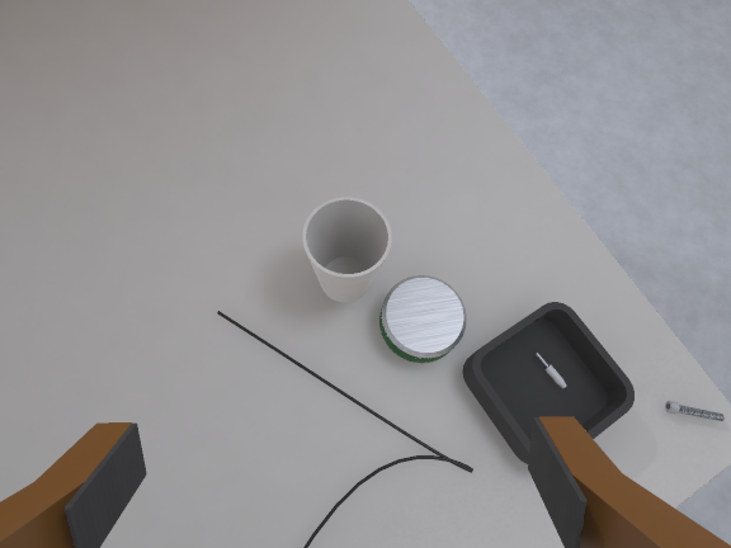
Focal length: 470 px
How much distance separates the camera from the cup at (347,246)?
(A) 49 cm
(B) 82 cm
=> (A)
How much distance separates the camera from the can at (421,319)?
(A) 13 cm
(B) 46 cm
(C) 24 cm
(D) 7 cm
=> (B)
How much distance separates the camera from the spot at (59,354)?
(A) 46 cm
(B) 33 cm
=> (A)
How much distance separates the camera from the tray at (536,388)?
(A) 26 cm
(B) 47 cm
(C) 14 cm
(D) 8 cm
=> (B)
